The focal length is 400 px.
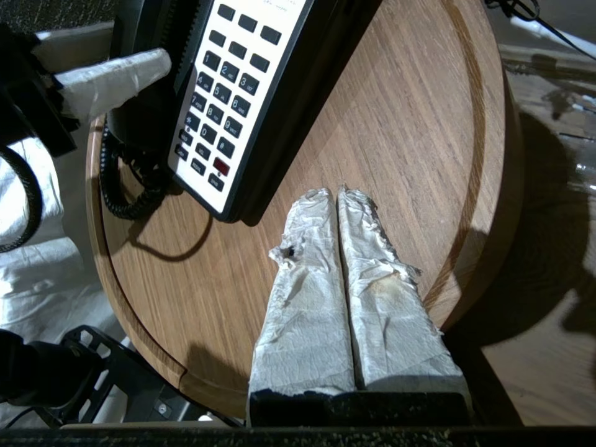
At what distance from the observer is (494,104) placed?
192mm

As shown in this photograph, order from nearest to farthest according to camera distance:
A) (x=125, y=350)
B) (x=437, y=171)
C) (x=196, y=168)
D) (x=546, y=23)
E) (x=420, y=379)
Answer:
1. (x=420, y=379)
2. (x=437, y=171)
3. (x=196, y=168)
4. (x=546, y=23)
5. (x=125, y=350)

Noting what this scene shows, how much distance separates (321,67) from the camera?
0.833ft

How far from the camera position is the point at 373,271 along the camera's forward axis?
0.304ft

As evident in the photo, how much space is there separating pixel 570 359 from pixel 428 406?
2.606 feet

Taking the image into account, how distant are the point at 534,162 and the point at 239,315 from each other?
2.010 feet

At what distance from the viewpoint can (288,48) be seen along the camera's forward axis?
9.24 inches

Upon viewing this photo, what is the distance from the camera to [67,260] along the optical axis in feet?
2.09

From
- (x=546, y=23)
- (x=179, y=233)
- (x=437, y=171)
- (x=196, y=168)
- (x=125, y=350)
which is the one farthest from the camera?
(x=125, y=350)

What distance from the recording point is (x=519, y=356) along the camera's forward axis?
734mm

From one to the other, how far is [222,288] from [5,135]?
181 mm

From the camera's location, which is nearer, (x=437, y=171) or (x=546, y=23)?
(x=437, y=171)

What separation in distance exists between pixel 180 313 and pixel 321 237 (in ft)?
0.96

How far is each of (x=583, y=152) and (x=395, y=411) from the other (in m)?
0.74

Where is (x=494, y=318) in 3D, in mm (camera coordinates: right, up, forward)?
(372, -180, 752)

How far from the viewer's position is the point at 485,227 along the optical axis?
0.19 meters

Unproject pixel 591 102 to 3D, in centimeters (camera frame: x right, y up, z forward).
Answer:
(41.3, 17.0, 55.6)

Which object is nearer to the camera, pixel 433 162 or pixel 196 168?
pixel 433 162

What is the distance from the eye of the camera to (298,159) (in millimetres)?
284

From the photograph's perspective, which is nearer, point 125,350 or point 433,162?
point 433,162

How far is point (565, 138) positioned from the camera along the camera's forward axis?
0.66 m

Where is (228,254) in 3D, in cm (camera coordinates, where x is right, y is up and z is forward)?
(-5.7, -2.6, 32.8)

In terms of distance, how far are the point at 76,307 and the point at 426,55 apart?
700mm
